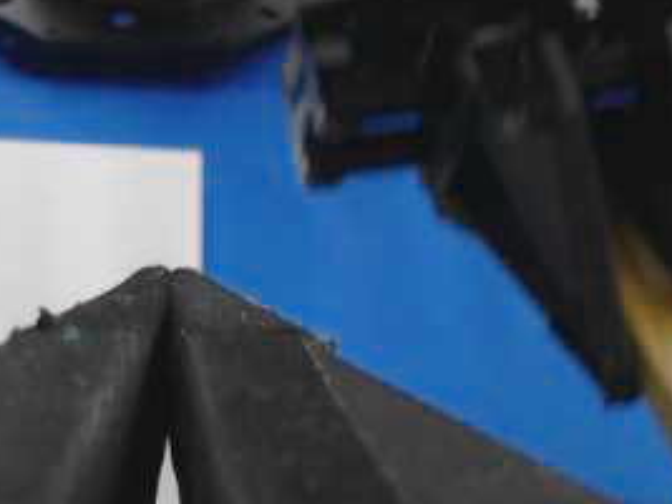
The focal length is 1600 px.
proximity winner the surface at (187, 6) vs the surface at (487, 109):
The surface at (487, 109).
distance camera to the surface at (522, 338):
60.7 cm.
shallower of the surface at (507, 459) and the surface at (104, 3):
The surface at (507, 459).
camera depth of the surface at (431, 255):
64.7 cm.
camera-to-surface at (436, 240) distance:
65.7 cm.
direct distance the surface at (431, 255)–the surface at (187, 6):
20.2 cm.
